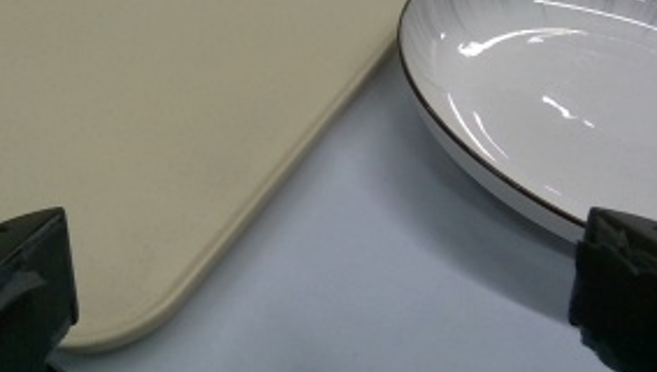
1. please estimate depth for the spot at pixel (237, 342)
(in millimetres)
148 mm
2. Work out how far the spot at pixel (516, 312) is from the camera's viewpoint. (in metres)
0.165 m
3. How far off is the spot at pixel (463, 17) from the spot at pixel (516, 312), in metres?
0.140 m
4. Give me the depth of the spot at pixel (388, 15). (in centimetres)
25.9 cm
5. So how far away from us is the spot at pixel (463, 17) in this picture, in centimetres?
24.1 cm
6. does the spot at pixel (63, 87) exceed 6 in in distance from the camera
yep
